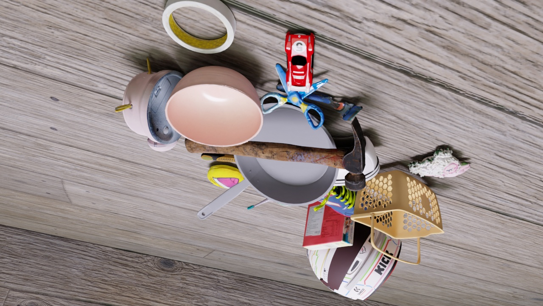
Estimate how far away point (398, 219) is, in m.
0.77
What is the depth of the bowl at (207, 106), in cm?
61.1
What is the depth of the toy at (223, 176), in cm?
96.9
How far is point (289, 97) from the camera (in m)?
0.60
